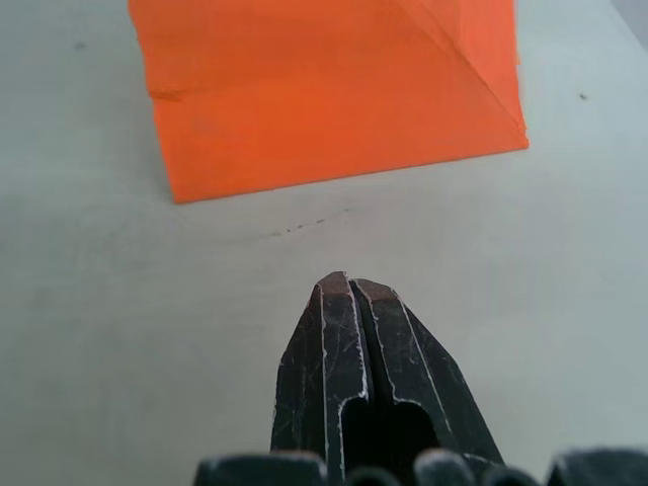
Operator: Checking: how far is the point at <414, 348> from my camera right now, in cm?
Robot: 6.7 centimeters
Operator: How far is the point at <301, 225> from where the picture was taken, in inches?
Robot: 5.4 inches
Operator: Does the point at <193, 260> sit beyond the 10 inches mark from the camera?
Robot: no
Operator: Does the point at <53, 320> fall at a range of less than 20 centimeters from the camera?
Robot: yes
